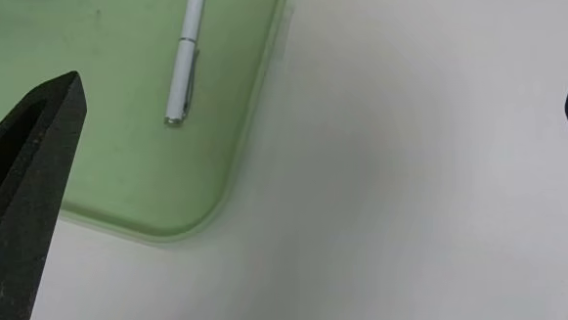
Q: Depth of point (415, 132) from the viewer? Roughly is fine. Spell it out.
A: Thirty-two centimetres.
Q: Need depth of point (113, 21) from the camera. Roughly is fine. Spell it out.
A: Thirty-six centimetres.
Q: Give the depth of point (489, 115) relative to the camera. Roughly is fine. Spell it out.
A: Thirty-one centimetres.
